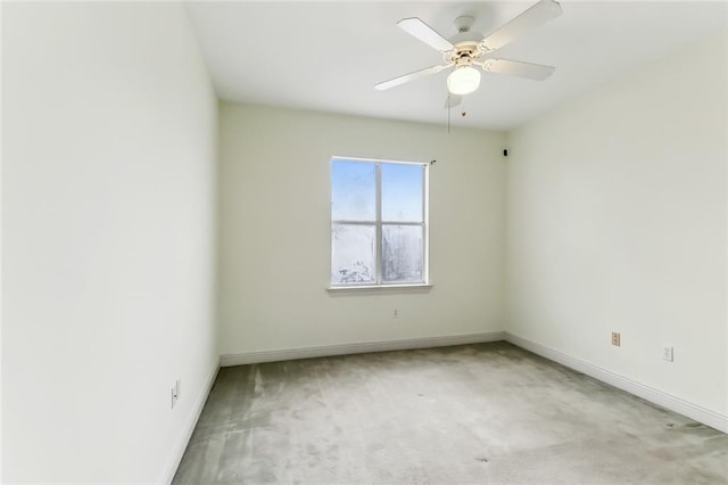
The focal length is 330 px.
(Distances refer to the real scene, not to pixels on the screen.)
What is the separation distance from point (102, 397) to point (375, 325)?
3.02m

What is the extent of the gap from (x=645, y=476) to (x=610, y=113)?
2.80 metres

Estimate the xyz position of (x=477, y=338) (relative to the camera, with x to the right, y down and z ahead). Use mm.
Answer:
(1450, 1231, 4262)

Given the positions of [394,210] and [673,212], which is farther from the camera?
[394,210]

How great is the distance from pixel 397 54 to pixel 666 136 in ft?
7.12

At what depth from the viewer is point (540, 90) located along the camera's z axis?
3.16 metres

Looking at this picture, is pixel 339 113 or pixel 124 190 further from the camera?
pixel 339 113

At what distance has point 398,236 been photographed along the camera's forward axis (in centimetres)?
409

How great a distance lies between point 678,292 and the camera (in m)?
2.50

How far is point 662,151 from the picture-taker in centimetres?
260

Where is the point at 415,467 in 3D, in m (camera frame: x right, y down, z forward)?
(0.29, 1.27, 1.87)

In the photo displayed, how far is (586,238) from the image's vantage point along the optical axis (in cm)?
325

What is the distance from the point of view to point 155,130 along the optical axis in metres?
1.55

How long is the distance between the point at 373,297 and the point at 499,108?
250 cm

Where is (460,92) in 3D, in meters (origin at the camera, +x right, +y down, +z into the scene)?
(0.61, -0.95, 2.12)

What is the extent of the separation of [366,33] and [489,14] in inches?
31.2

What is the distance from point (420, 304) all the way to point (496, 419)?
177 centimetres

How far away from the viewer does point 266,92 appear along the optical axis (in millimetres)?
3193

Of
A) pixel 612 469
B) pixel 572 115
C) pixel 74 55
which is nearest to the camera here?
pixel 74 55

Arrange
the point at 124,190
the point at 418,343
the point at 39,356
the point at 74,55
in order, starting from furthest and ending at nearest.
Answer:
1. the point at 418,343
2. the point at 124,190
3. the point at 74,55
4. the point at 39,356

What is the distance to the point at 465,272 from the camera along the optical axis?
4246 millimetres

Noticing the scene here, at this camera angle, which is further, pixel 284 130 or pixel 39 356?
pixel 284 130

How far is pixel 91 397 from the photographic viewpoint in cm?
100
